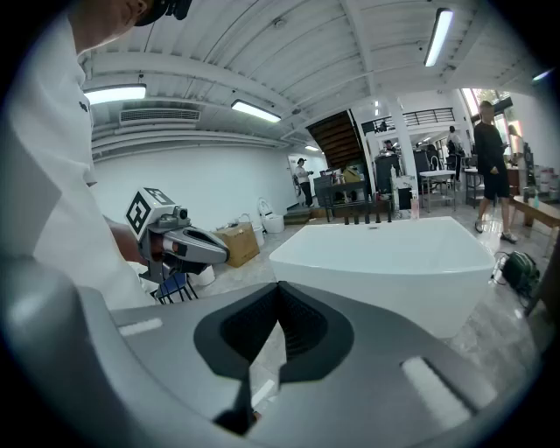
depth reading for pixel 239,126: 2.84 metres
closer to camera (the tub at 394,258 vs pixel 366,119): the tub at 394,258
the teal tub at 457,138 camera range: not visible
